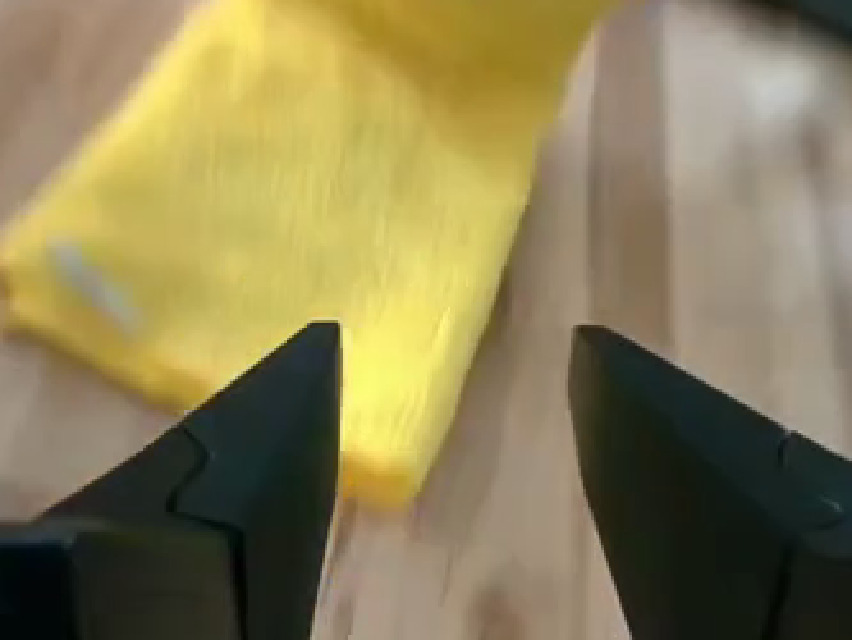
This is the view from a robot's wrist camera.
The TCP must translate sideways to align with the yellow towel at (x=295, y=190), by five centimetres left.
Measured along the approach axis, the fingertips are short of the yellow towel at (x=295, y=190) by twenty centimetres.
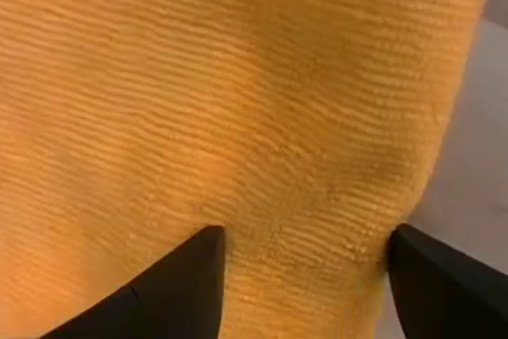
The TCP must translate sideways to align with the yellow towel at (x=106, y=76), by five centimetres left.
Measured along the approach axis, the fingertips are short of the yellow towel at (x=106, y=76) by two centimetres.
